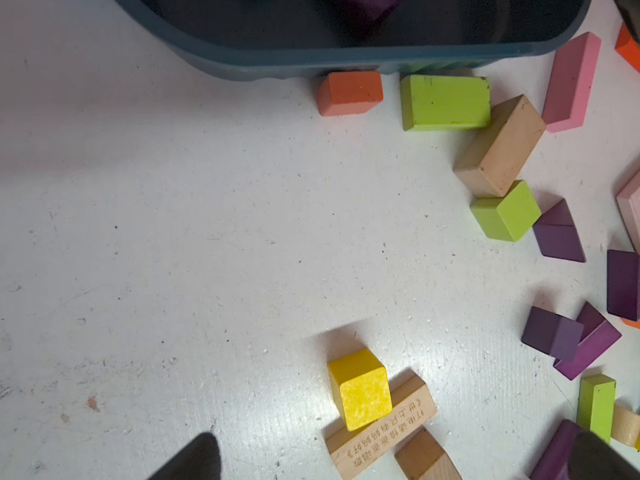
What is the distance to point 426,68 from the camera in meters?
0.215

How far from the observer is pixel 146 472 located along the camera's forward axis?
0.703 ft

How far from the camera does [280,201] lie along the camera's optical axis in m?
0.217

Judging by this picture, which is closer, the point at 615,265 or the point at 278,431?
the point at 278,431

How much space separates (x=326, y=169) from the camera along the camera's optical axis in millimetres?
221

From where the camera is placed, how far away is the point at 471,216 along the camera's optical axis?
0.245 meters

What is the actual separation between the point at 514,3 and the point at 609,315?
262 millimetres

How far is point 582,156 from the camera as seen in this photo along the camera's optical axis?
0.263m

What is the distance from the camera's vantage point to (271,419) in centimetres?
22.7

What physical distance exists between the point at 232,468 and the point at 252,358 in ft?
0.205

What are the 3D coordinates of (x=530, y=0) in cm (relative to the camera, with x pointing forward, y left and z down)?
(21.4, -13.6, -14.5)

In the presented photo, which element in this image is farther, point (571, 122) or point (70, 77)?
point (571, 122)

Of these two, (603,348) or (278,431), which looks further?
(603,348)

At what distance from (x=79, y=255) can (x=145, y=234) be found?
1.12 inches

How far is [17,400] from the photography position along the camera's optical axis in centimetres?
20.0

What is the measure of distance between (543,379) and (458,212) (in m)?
0.163

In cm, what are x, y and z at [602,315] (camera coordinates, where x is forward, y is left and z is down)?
(26.0, -23.7, 6.0)

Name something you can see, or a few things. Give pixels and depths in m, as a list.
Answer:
- pale wooden bar (380, 427): 0.227 m
